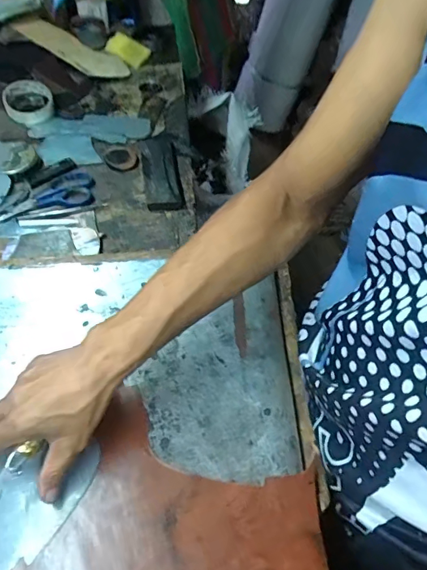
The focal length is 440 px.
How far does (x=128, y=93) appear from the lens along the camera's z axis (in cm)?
87.1

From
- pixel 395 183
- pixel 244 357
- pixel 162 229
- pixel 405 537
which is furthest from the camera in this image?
pixel 162 229

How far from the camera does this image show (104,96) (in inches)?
34.21

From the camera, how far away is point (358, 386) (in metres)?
0.33

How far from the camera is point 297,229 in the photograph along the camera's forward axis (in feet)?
1.33

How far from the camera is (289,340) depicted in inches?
20.08

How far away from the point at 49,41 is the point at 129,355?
2.512ft

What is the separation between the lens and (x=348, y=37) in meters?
1.70

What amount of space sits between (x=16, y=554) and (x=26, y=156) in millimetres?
543

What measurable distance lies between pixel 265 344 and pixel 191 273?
156mm

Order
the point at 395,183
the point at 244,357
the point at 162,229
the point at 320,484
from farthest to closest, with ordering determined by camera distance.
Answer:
the point at 162,229 > the point at 244,357 > the point at 320,484 > the point at 395,183

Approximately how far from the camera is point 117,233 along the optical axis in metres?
0.63

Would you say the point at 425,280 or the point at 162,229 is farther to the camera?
the point at 162,229

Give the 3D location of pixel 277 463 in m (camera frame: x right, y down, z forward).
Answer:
(0.063, 0.174, 0.430)

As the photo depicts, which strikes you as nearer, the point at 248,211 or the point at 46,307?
the point at 248,211

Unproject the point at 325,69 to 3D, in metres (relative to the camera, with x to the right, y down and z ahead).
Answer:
(0.506, -0.971, 1.973)

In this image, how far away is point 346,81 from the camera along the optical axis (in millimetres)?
302

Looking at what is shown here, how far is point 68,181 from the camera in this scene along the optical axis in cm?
68.4

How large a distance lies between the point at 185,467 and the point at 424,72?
14.93 inches

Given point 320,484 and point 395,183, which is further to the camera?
point 320,484

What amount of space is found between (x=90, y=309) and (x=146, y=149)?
33.9 centimetres

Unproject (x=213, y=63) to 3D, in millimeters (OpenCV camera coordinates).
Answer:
(-1, -571, 1126)
